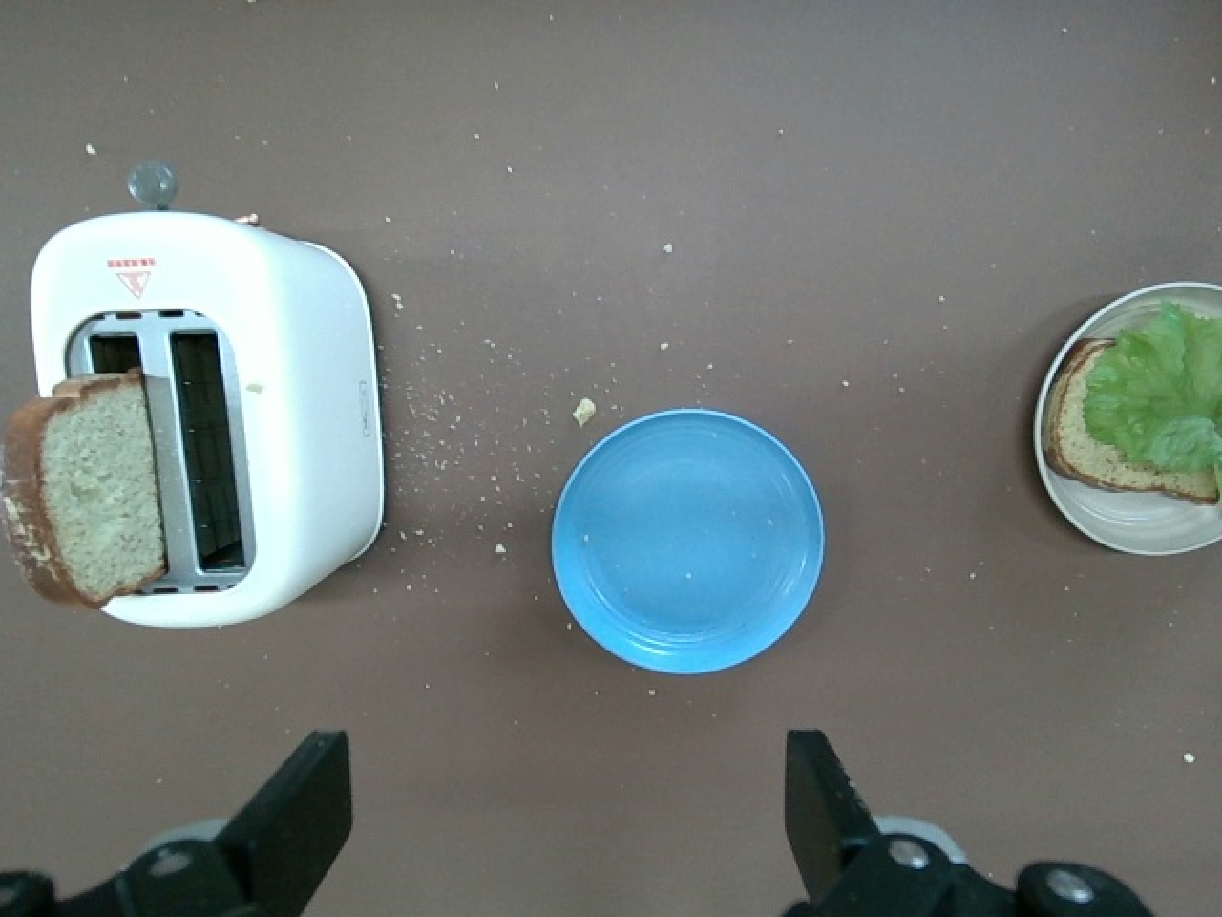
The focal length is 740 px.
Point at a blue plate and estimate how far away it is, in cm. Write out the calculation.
Location: (690, 516)
Endpoints: (552, 541), (823, 541)
Apparent span = 823 - 552 = 271 px
Actual span ≈ 19.8 cm
Depth = focal length · actual span / apparent span = 740 · 19.8 / 271 = 54.1 cm
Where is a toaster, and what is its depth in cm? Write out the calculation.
Location: (243, 323)
Endpoints: (191, 214), (230, 623)
Apparent span = √((230 - 191)² + (623 - 214)²) = 411 px
Actual span ≈ 21.4 cm
Depth = focal length · actual span / apparent span = 740 · 21.4 / 411 = 38.5 cm
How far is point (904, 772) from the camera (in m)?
0.59
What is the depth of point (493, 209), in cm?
52.3
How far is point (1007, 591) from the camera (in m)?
0.57
